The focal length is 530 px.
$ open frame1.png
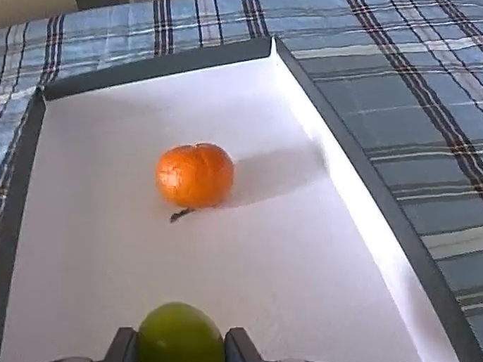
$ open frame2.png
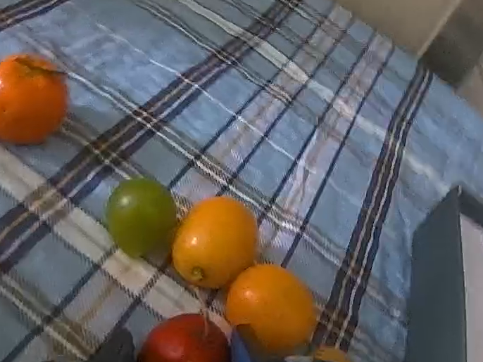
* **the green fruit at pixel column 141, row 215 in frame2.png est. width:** 0.029m.
